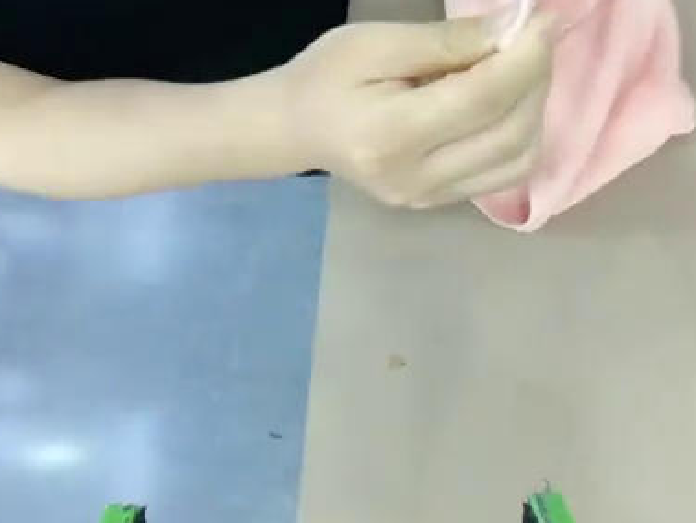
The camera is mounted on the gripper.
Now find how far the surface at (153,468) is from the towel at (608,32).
about 198.2 cm
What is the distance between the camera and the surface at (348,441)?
about 68.8 cm
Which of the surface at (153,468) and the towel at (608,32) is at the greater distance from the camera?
the surface at (153,468)
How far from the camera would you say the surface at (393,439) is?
about 66.2 cm
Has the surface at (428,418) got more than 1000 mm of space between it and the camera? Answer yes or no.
no
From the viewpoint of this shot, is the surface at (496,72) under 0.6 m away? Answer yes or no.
yes
